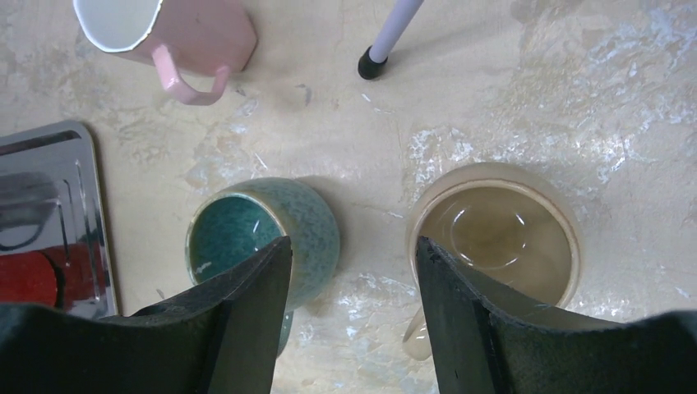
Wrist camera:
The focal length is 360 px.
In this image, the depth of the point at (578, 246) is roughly seventeen centimetres.
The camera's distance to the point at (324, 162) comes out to thirty-one centimetres.
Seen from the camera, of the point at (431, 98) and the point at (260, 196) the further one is the point at (431, 98).
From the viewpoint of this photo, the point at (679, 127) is twenty-two centimetres away.
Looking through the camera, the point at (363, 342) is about thirty-one centimetres away.
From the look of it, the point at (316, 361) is thirty-three centimetres from the camera.
